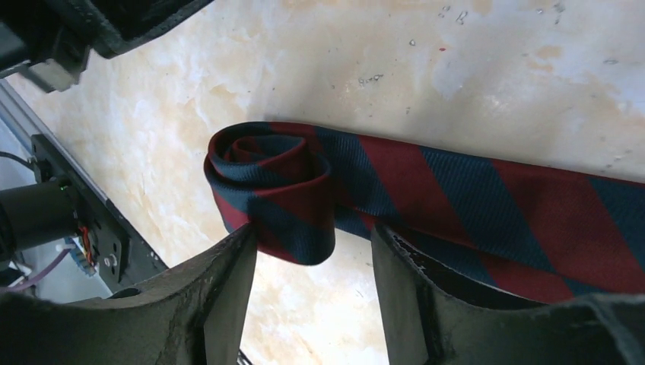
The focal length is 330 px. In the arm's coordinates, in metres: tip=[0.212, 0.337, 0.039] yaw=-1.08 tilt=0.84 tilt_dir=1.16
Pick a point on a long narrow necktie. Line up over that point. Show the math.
Long narrow necktie: at (534, 227)
Going straight down, the gripper lands at: (314, 229)
Offset right in the picture: about 0.082 m
Offset up in the picture: about 0.016 m
Picture right, in the arm's axes = (cos(yaw), sin(yaw)) = (cos(-1.08), sin(-1.08)) = (0.471, -0.882)
Picture up, in the arm's axes = (-sin(yaw), cos(yaw)) = (0.882, 0.471)
Move = offset right * picture right + offset up * picture up = 0.082 * (0.471, -0.882) + 0.016 * (0.882, 0.471) = (0.053, -0.065) m
Target = tip + move = (0.212, 0.337) + (0.053, -0.065) = (0.265, 0.272) m
Distance to move = sqrt(0.053^2 + (-0.065)^2) = 0.084 m
Lined up before moving (within 0.02 m)? 0.084 >= 0.02, so no
